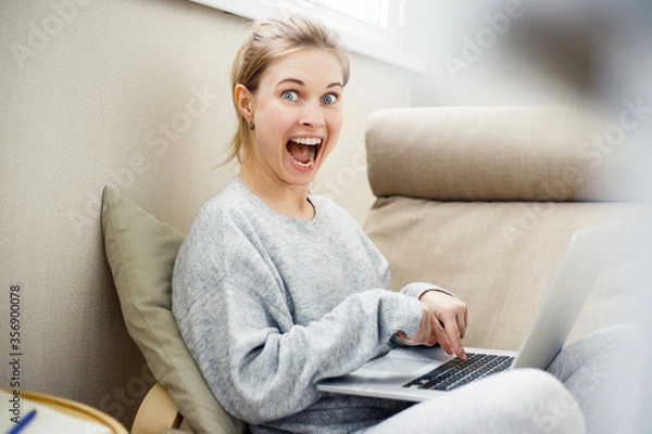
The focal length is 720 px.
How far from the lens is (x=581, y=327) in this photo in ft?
4.83

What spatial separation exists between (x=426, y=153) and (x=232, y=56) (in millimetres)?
526

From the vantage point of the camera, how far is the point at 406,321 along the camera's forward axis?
3.54 ft

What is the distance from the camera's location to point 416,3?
98.4 inches

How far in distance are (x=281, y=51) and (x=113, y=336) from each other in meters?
0.59

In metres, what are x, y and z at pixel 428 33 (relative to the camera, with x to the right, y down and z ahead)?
(0.36, -0.64, 2.48)

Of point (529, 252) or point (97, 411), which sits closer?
point (97, 411)

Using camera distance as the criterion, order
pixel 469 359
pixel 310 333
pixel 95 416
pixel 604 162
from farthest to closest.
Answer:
pixel 604 162, pixel 469 359, pixel 310 333, pixel 95 416

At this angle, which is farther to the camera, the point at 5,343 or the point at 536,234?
the point at 536,234

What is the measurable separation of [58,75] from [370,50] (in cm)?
116

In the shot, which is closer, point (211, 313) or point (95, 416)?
point (95, 416)

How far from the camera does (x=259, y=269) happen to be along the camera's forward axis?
43.8 inches

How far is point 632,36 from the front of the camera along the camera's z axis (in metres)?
0.46

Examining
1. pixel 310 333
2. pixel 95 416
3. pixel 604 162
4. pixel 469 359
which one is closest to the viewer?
pixel 95 416

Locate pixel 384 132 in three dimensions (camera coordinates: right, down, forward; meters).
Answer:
(0.15, -0.21, 1.80)

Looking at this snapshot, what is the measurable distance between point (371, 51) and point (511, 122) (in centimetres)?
58

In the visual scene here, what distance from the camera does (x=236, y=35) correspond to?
1.54 meters

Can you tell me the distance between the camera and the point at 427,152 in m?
1.74

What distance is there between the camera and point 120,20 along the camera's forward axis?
1225 millimetres

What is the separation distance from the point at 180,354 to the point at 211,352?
0.17 ft

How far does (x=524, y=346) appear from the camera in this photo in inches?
38.3

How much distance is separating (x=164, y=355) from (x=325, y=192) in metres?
0.95

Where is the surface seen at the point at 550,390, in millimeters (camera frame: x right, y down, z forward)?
(271, 210, 867)
